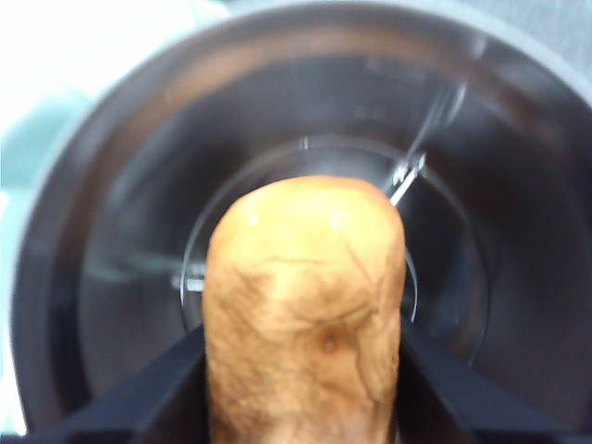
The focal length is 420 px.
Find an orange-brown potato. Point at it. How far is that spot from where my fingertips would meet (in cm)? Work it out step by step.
Where the fingertips would meet: pixel (306, 320), depth ≈ 12.3 cm
Orange-brown potato: pixel (305, 306), depth ≈ 8.0 cm
Ahead = object depth − fingertip depth = 8.0 − 12.3 = -4.3 cm
Right of the fingertips ≈ -0.1 cm
Down from the fingertips ≈ -1.3 cm
Total distance = √(ahead² + right² + down²) = √((-4.3)² + (-0.1)² + (-1.3)²) = 4.5 cm
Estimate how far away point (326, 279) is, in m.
0.080
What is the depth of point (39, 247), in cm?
9.8
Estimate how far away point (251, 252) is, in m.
0.083
